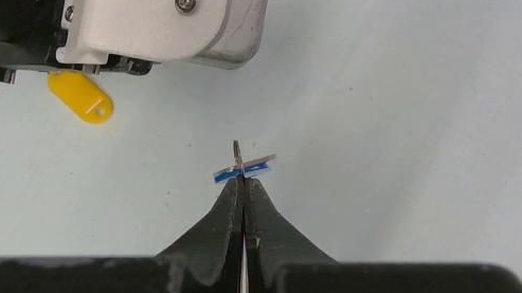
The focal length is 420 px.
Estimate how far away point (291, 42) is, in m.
0.271
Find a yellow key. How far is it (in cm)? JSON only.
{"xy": [81, 95], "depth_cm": 27.0}
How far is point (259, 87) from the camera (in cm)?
26.9
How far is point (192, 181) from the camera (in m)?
0.265
